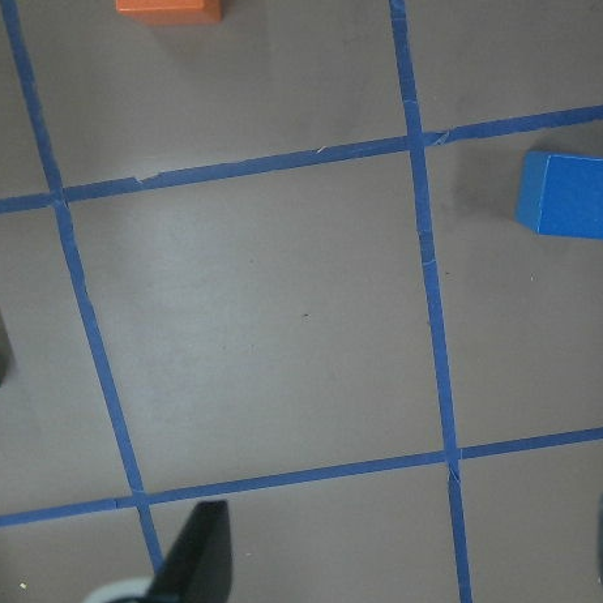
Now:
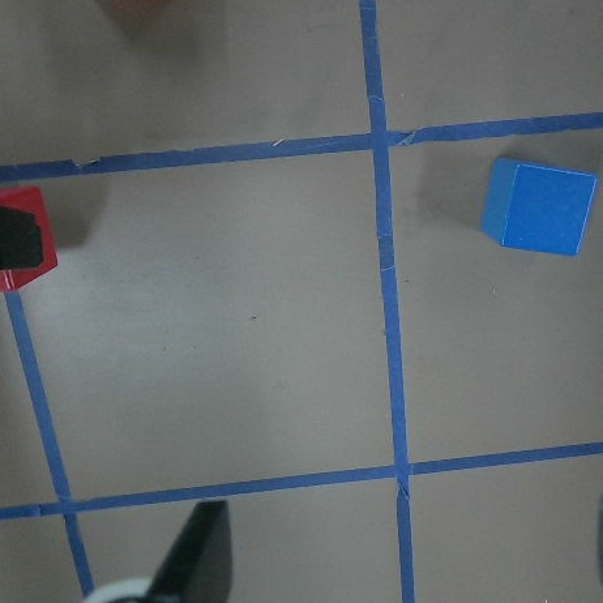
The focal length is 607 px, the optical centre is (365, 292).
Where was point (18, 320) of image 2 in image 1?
[91, 327]
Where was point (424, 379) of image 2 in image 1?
[469, 366]
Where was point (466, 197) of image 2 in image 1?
[500, 190]
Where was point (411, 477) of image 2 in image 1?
[461, 461]
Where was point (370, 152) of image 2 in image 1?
[407, 153]
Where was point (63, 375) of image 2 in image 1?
[133, 376]
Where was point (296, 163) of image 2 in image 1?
[339, 168]
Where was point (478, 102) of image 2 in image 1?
[507, 99]
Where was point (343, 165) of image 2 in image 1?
[383, 166]
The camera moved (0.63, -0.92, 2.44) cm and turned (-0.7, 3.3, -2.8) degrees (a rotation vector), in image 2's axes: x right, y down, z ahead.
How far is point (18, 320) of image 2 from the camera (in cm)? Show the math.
In image 1: (91, 327)
Lens distortion: small
Without the rotation = (91, 327) rotated by (0.7, -3.3, 2.8) degrees = (47, 306)
Shift in x = 47 − 18 = 29 px
Pixels from centre = 47 − 365 = -318 px
Depth = (focal length × move right − pixels from centre × move ahead) ÷ shift = (607 × 0.63 − (-318) × 2.44) ÷ 29 = (382.41 − (-775.92)) ÷ 29 = 1158.33 ÷ 29 = 39.9 cm
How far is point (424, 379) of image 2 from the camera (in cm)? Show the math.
In image 1: (469, 366)
Lens distortion: small
Without the rotation = (469, 366) rotated by (0.7, -3.3, 2.8) degrees = (430, 362)
Shift in y = 362 − 379 = -17 px
Pixels from centre = 362 − 292 = 70 px
Depth = (focal length × move down − pixels from centre × move ahead) ÷ shift = (607 × (-0.92) − 70 × 2.44) ÷ (-17) = (-558.44 − 170.8) ÷ (-17) = -729.24 ÷ (-17) = 42.9 cm
